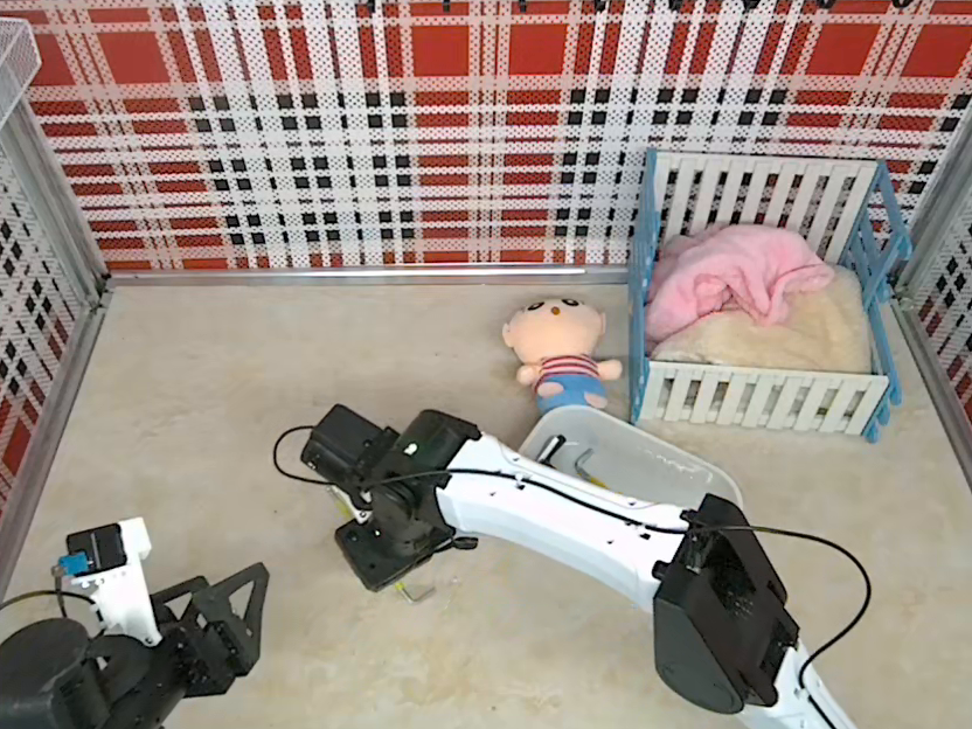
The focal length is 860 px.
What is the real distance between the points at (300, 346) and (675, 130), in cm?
57.1
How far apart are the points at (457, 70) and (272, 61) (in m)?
0.221
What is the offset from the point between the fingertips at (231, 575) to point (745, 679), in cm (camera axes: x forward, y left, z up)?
-14.6, -37.6, -3.1
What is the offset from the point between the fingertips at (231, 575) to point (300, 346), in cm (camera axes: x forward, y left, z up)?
44.6, 2.8, 19.4
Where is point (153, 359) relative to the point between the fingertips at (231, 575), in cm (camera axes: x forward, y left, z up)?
44.8, 22.7, 17.7
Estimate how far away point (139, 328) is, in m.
1.193
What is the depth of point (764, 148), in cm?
113.4
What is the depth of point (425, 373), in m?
1.130
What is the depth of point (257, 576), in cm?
67.8
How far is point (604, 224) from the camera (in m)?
1.252
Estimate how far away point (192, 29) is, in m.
0.984
